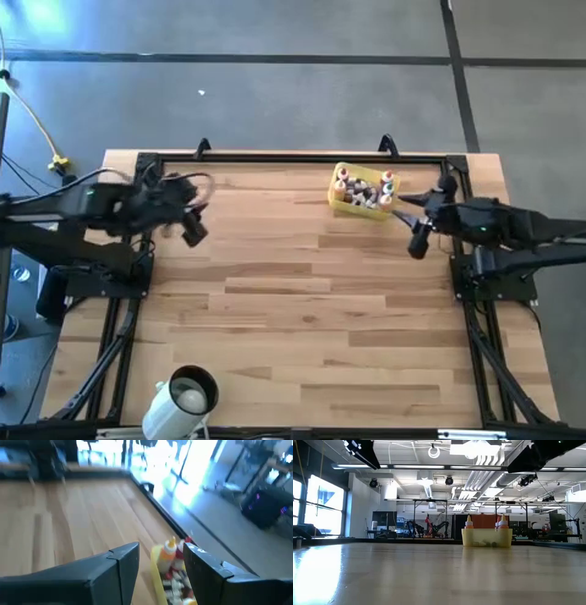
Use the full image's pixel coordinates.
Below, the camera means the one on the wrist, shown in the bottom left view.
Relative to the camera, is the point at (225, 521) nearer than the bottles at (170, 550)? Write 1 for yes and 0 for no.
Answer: 0
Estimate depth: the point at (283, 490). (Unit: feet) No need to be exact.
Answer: 7
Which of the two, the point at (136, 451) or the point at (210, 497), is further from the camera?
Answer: point at (136, 451)
